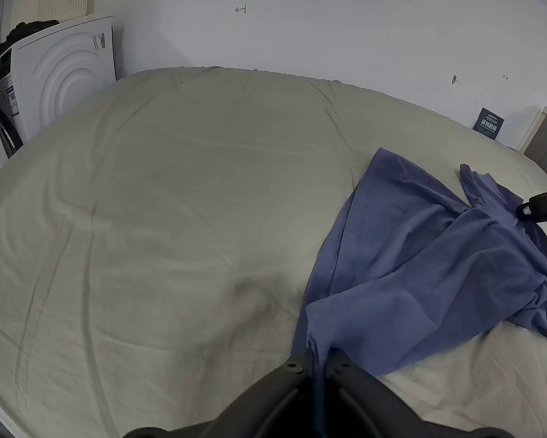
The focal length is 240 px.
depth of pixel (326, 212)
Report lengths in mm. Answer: 272 mm
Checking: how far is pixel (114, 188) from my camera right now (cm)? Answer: 28.5 cm
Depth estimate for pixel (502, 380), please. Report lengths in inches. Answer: 4.8 in
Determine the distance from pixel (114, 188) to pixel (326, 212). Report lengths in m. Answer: 0.283 m
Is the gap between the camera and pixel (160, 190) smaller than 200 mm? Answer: no
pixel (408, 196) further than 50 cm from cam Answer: no
